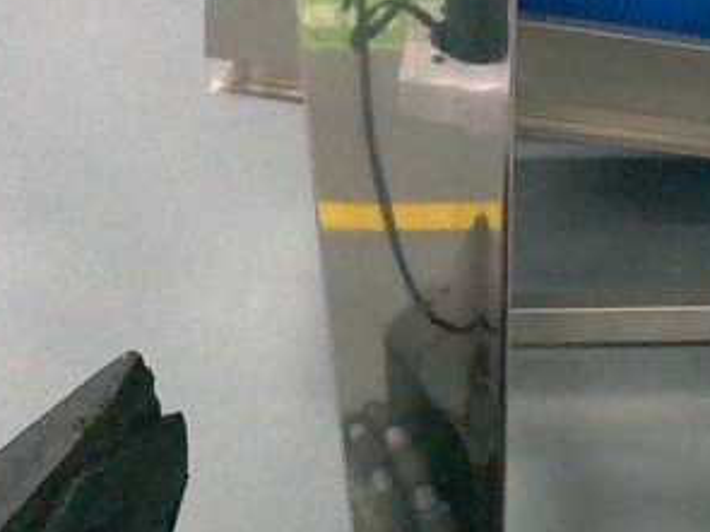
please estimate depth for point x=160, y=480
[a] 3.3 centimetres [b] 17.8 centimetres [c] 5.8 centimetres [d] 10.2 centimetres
d
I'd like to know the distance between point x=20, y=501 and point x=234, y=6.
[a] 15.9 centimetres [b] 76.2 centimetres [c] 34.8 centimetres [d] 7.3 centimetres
b
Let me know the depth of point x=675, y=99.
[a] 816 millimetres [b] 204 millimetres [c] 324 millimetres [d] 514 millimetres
a
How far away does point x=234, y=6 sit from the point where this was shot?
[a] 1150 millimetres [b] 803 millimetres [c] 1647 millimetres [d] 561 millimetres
b
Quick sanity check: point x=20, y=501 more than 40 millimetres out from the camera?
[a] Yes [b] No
a
